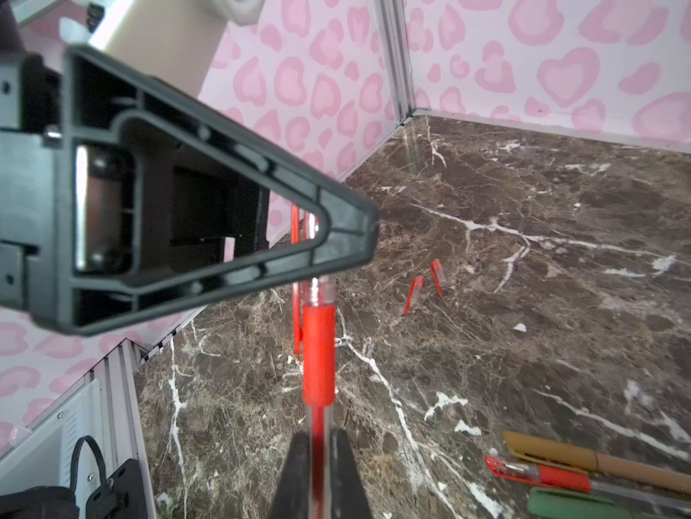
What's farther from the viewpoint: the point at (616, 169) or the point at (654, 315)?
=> the point at (616, 169)
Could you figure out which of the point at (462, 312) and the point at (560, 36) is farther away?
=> the point at (560, 36)
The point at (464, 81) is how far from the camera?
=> approximately 55.9 centimetres
